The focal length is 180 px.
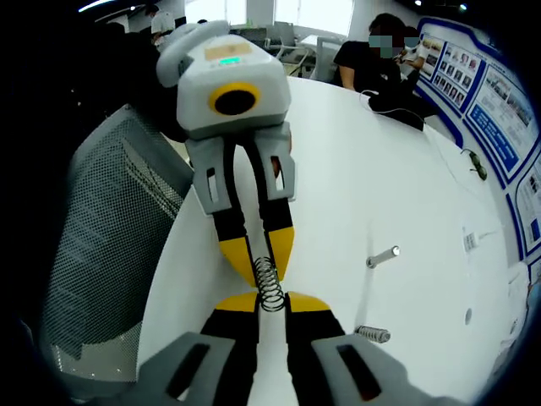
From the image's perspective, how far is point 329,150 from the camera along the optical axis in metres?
0.303

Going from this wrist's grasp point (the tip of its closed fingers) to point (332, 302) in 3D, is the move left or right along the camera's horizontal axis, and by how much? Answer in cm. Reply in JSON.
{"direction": "right", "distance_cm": 6.6}

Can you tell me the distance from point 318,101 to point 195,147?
0.412m

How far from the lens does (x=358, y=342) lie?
46mm

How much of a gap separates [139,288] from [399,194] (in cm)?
46.0

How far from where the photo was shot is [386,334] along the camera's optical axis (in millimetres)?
114

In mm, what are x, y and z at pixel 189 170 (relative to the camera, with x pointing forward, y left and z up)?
(257, 133, 61)

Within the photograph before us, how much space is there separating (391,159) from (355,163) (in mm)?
110

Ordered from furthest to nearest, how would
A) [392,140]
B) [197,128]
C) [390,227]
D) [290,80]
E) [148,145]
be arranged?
[290,80]
[392,140]
[390,227]
[148,145]
[197,128]

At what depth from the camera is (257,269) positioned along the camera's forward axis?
13.5cm

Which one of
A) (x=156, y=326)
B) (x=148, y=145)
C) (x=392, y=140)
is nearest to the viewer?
(x=156, y=326)

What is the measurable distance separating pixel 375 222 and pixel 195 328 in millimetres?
284

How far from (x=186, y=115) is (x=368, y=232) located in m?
0.251

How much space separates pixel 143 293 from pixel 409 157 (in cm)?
60.0

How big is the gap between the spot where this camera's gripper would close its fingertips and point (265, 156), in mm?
101

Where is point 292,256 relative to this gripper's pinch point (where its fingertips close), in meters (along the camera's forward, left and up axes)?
(0.084, -0.020, 0.004)

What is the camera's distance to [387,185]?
27.4cm

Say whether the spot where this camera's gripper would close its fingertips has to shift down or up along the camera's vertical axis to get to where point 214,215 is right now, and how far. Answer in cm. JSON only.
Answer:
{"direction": "up", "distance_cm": 5.7}

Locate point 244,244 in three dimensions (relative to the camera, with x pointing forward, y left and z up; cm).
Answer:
(12.9, 2.1, -2.7)

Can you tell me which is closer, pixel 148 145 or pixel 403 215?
pixel 148 145

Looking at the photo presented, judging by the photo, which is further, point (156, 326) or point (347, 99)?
point (347, 99)

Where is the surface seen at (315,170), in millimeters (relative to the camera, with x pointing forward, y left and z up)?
(277, -68, 62)

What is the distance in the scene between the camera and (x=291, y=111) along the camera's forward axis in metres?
0.365

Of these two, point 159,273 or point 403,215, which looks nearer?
point 159,273

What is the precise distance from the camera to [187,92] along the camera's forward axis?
67 mm

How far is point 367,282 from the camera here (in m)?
0.194

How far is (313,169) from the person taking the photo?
278mm
